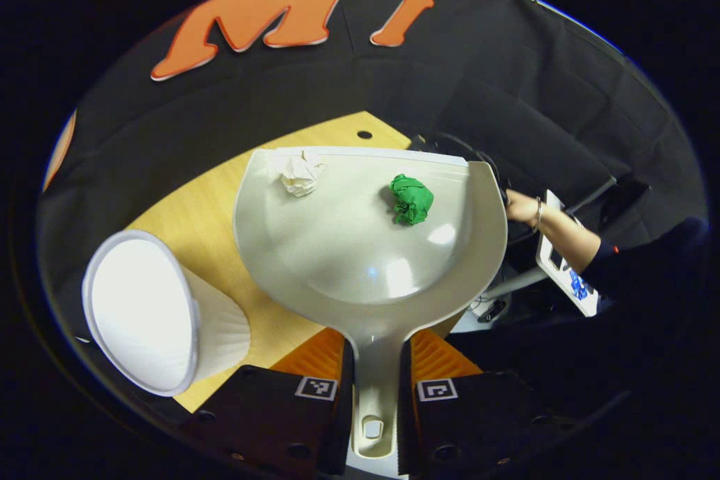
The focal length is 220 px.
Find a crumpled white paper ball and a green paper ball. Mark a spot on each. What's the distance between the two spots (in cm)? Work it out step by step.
Crumpled white paper ball: at (300, 173), depth ~ 16.2 cm
Green paper ball: at (411, 198), depth ~ 16.4 cm
Gap across the image ~ 8.8 cm
Depth gap = 16.4 - 16.2 = 0.2 cm
Straight-line distance = sqrt(gap across the image**2 + depth gap**2) = sqrt(8.8**2 + 0.2**2) = 8.8 cm
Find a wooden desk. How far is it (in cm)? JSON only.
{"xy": [206, 207], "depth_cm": 46.0}
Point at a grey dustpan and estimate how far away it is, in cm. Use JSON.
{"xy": [360, 263], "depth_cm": 16.6}
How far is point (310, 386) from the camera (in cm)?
6.3
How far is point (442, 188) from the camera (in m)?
0.18
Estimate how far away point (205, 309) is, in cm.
18.7
